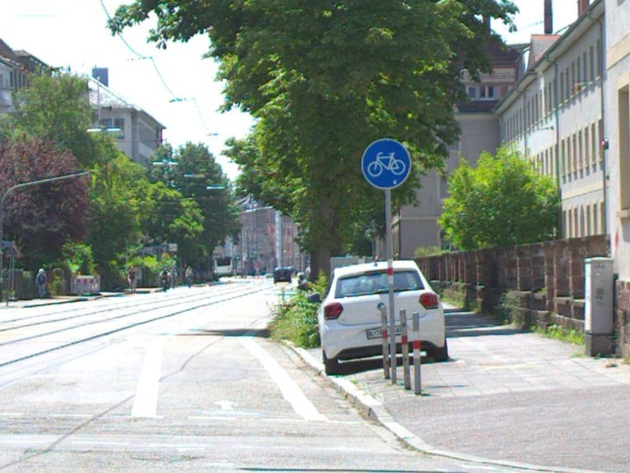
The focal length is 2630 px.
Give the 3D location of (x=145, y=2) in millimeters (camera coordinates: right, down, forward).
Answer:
(-4221, -5774, 65602)

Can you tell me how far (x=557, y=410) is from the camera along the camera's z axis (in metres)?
25.6

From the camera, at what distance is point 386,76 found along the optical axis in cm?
5052

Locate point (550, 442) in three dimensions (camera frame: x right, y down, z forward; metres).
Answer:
(2.00, 1.74, 22.31)

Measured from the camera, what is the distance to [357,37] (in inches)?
2007

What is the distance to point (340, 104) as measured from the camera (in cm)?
5279

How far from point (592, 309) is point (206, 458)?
22.0 metres

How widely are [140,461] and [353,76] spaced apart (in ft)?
103

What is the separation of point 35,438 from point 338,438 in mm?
2937

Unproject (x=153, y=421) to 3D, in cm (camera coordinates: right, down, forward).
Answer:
(-157, 178, 2547)

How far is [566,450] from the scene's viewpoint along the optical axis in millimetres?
21391

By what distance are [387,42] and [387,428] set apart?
26404 millimetres

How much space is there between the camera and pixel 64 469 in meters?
19.3

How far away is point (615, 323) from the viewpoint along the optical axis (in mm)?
34597

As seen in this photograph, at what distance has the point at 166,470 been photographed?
19471 millimetres

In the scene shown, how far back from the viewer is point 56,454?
2104cm

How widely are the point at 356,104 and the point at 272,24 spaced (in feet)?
35.8
